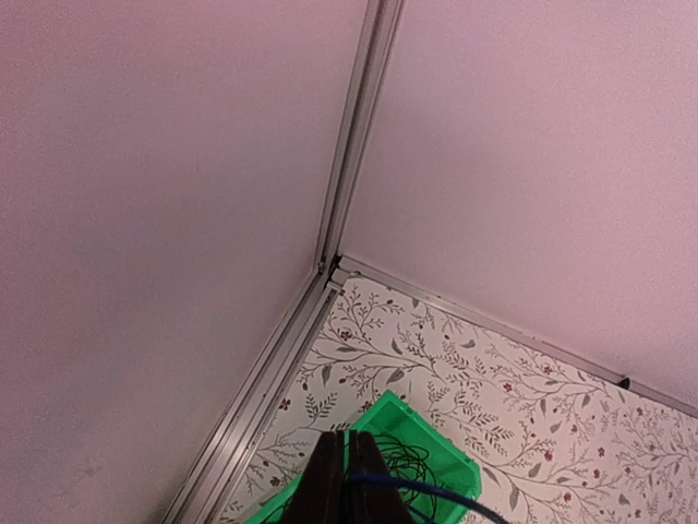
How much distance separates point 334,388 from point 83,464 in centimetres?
33.2

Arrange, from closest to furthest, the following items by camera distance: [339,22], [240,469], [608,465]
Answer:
[339,22] → [240,469] → [608,465]

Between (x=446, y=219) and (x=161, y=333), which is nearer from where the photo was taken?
(x=161, y=333)

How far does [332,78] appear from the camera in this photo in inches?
12.79

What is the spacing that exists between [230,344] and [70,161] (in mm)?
295

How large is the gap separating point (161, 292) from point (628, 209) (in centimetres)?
49.7

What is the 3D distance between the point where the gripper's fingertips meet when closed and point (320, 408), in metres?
0.379

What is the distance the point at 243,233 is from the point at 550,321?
1.661ft

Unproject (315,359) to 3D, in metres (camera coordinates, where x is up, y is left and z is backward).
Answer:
(-0.138, 0.040, -0.487)

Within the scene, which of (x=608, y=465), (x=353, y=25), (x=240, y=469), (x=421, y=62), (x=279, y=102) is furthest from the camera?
(x=608, y=465)

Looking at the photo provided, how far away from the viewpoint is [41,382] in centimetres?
12.9

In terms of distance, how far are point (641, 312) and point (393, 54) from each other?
20.66 inches

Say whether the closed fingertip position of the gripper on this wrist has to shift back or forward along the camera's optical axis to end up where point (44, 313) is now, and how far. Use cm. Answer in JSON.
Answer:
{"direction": "forward", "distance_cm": 2.9}

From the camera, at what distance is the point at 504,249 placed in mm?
491

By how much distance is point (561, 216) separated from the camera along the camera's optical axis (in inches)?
16.46

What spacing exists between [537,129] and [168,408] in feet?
1.519

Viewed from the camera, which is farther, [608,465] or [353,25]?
[608,465]

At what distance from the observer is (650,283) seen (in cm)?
41.4

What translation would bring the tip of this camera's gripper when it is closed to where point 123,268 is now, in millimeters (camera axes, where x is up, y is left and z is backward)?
(46, 114, -75)

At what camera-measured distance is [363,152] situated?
0.468m

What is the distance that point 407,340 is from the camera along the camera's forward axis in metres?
0.531

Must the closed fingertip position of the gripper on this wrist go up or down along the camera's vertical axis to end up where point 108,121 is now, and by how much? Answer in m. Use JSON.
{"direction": "up", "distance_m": 0.105}

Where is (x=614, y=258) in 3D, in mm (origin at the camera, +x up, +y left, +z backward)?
(-2, -370, -420)

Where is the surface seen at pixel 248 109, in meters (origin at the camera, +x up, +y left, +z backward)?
(0.094, 0.062, -0.220)

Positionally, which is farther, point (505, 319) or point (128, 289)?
point (505, 319)

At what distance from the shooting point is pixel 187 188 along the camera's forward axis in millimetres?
197

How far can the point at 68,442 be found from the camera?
156 millimetres
